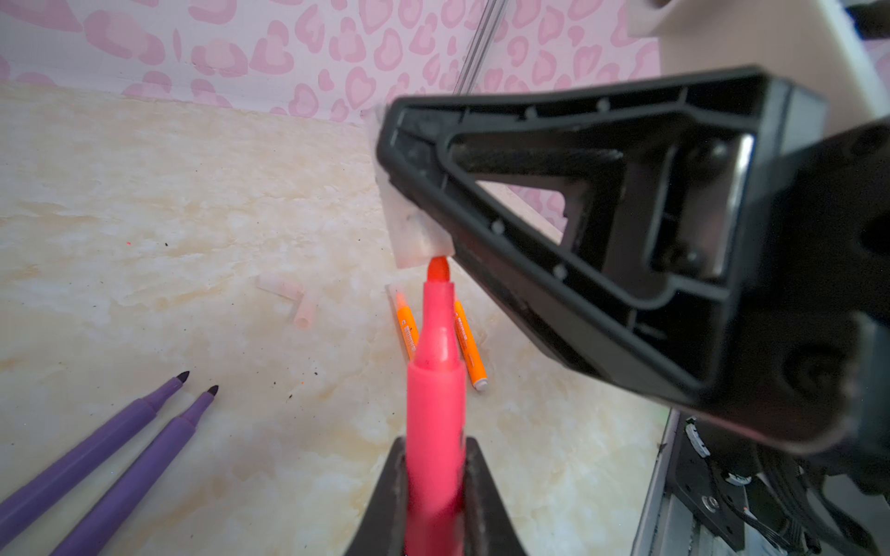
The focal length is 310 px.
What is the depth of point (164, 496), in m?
0.17
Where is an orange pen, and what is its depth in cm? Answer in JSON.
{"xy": [471, 352], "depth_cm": 31.4}
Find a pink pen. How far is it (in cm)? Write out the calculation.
Pixel: (437, 371)
Endpoints: (407, 406), (465, 407)
Apparent size = sqrt((465 - 407)^2 + (407 - 406)^2) = 58 px
True size ≈ 1.3 cm
Depth = focal length * true size / apparent size = 310 * 1.3 / 58 = 6.9 cm
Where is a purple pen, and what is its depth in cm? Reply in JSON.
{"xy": [143, 466], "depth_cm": 16.6}
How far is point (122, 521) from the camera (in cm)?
15.5
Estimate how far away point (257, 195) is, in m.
0.37
